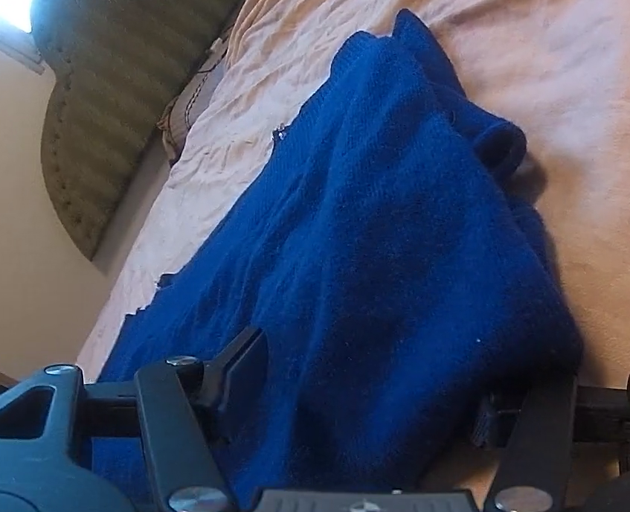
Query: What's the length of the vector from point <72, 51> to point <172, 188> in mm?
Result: 991 mm
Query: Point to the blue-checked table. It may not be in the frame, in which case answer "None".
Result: None
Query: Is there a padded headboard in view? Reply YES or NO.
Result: YES
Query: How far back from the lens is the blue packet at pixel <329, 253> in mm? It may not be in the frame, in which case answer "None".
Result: None
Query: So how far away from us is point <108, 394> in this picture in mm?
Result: 93 mm
